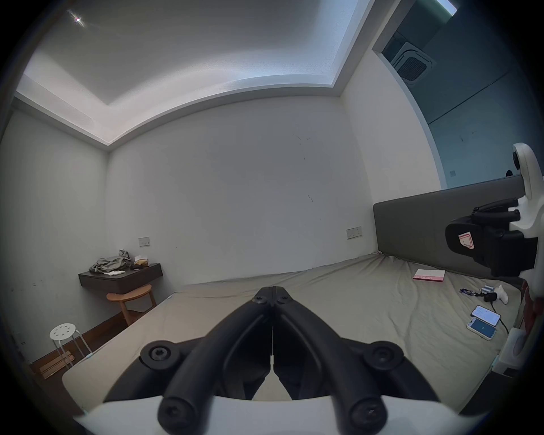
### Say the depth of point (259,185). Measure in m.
~1.46 m

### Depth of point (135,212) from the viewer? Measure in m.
~1.42 m

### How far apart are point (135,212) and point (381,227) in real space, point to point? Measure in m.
~2.62 m

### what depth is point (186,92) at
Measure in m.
~1.35 m

